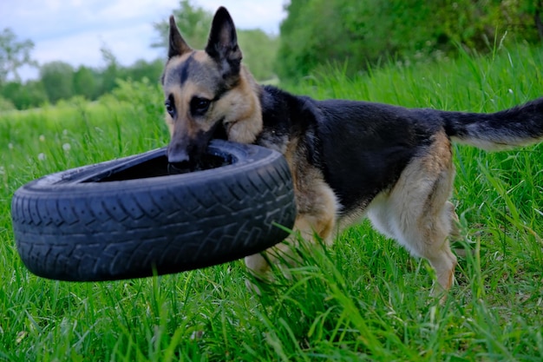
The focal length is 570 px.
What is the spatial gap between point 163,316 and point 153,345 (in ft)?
1.67

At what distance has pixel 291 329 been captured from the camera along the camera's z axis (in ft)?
8.63

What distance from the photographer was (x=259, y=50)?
63188 mm

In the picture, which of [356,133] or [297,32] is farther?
[297,32]

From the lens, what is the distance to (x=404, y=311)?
2684mm

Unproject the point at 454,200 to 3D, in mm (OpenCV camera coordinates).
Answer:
(1479, 154, 4590)

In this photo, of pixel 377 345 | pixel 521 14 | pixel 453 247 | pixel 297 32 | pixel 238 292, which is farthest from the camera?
pixel 297 32

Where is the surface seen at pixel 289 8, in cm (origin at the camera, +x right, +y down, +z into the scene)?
(111, -1080, 3562)

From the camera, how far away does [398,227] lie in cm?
403

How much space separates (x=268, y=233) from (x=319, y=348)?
56cm

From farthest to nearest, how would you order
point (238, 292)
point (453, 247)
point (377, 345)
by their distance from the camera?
1. point (453, 247)
2. point (238, 292)
3. point (377, 345)

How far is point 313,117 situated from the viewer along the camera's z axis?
12.4ft

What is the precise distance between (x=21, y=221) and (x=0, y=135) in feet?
31.1

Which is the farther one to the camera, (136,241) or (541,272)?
(541,272)

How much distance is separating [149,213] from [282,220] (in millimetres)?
655

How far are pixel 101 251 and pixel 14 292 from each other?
1.51m

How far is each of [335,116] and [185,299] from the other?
1569 millimetres

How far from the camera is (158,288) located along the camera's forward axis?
9.73 feet

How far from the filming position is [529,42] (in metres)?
11.1

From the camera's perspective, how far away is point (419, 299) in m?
2.82

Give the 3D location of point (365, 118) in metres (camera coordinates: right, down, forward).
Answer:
(0.64, -0.43, 3.90)

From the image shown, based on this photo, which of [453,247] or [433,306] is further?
[453,247]

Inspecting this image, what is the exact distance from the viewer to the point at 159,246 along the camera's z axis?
7.83 ft
